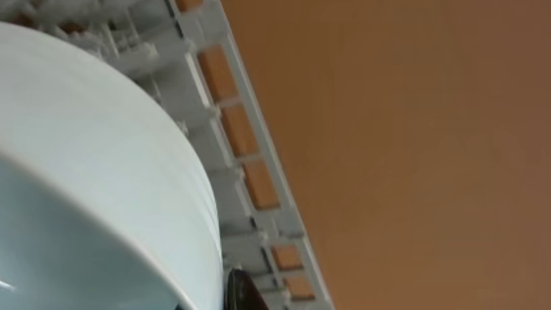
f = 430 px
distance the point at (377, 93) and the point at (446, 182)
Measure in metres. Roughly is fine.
0.12

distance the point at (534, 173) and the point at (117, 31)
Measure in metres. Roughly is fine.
0.42

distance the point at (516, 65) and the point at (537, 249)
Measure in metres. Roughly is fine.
0.19

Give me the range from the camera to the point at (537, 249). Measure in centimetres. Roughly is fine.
47

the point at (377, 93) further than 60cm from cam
no

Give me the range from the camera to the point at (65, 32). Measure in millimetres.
302

